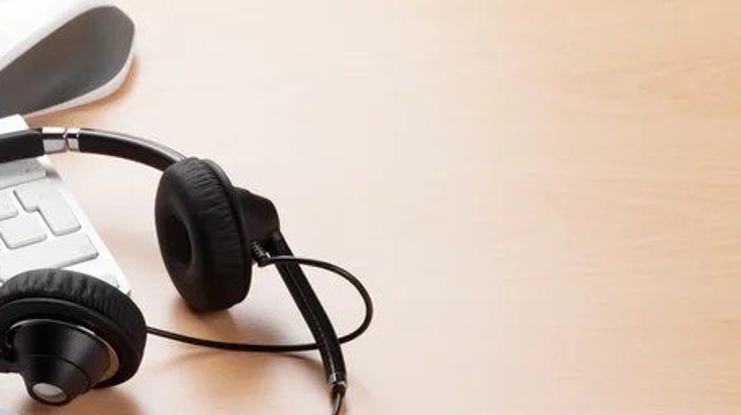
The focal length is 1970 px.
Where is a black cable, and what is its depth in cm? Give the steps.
Pixel: (284, 347)
Opposite edges: (152, 334), (368, 293)
Size in pixels = √((368 - 152)² + (334 - 293)²) = 220 px
True size ≈ 8.7 cm
Distance from the camera = focal length × true size / size in pixels = 1970 × 8.7 / 220 = 77.9 cm
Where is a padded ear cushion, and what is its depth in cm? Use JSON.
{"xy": [72, 310], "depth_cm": 71.2}
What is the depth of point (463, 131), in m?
0.91
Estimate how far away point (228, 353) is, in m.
0.78
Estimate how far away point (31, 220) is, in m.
0.81
